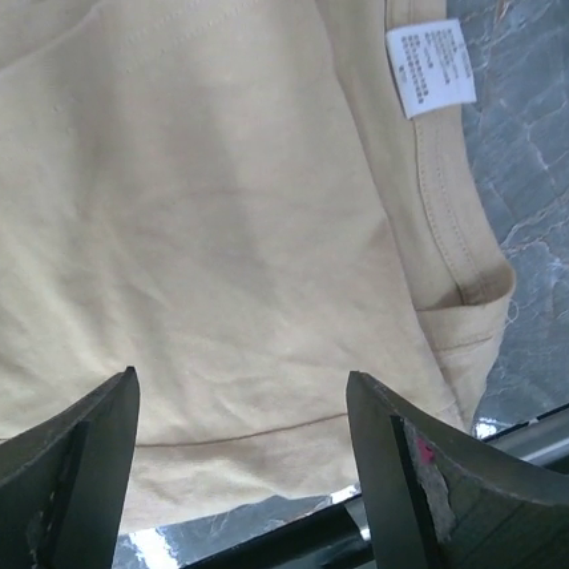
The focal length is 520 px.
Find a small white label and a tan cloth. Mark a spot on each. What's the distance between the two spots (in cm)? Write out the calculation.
Small white label: at (430, 59), depth ≈ 18.4 cm
Tan cloth: at (181, 185), depth ≈ 18.3 cm
Gap across the image ≈ 10.0 cm
Depth gap = 18.4 − 18.3 = 0.1 cm
Straight-line distance = √(gap across the image² + depth gap²) = √(10.0² + 0.1²) = 10.0 cm
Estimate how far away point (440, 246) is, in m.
0.216
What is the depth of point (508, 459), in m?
0.085
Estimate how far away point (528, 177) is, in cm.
21.6
